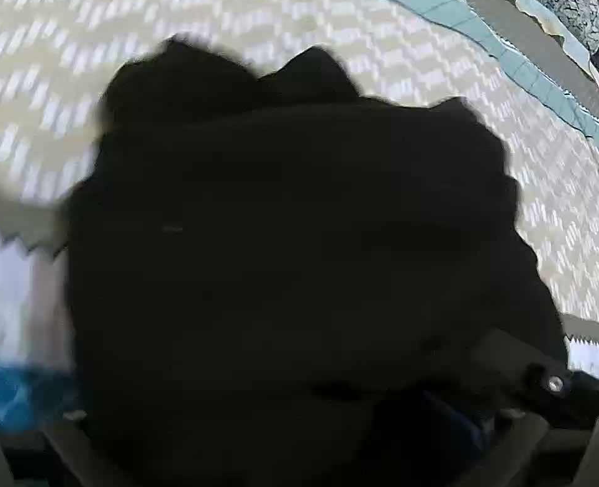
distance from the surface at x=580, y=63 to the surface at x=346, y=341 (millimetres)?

The surface at x=580, y=63 and the surface at x=346, y=341 are 857 millimetres apart.

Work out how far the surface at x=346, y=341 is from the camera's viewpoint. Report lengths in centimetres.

The camera is separated from the surface at x=346, y=341 by 12.1 centimetres.

